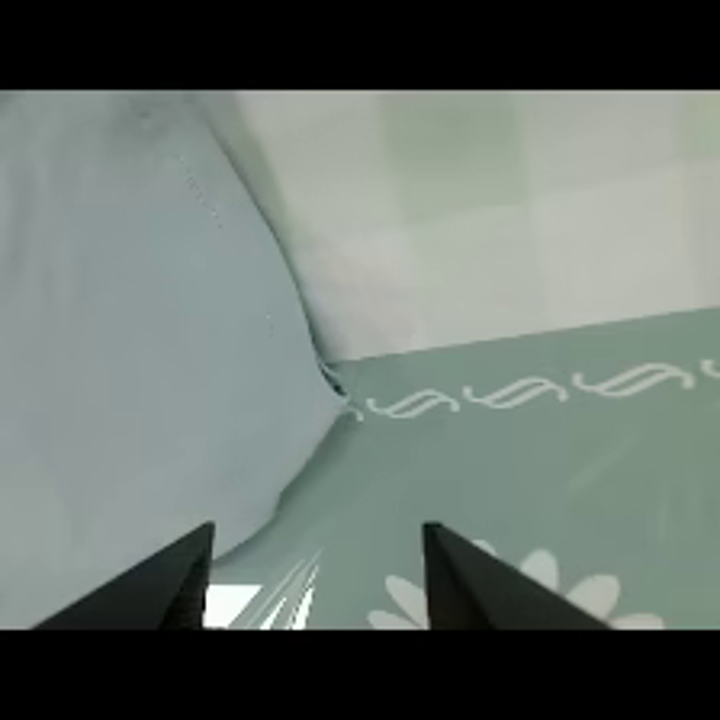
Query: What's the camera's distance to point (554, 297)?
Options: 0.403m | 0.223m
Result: 0.223m
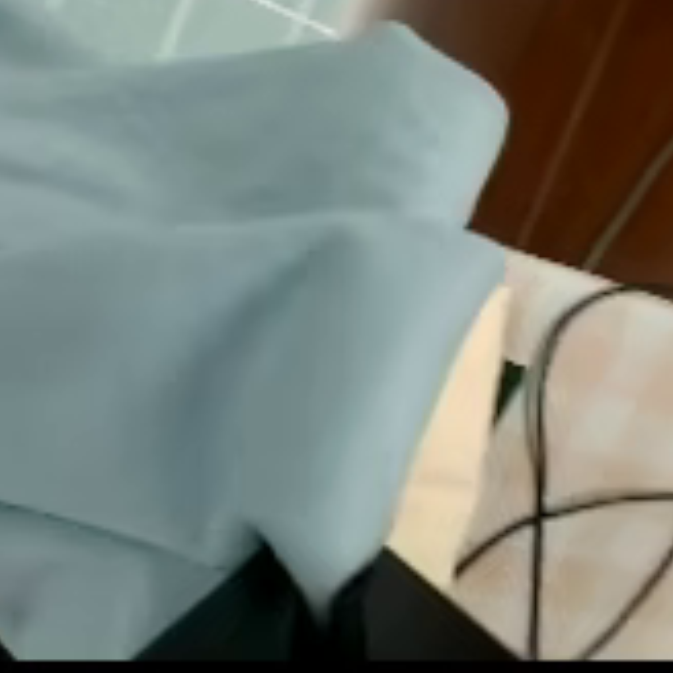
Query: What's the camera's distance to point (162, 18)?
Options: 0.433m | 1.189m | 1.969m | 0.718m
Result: 0.433m
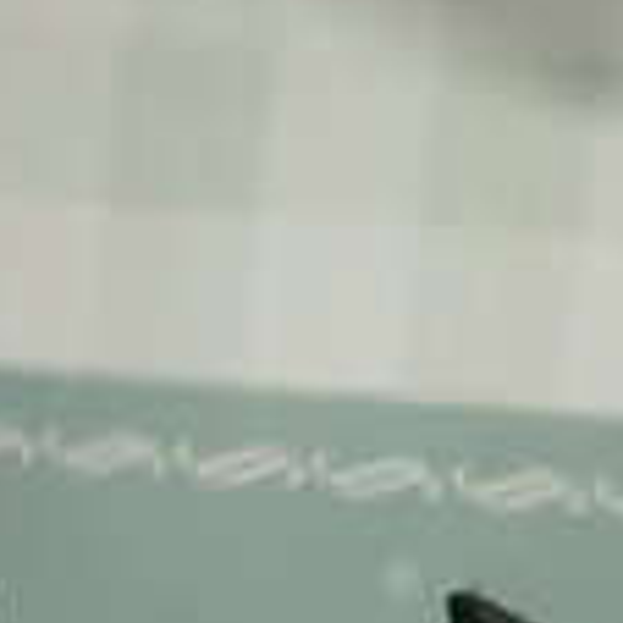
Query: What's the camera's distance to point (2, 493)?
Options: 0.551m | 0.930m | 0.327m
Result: 0.327m
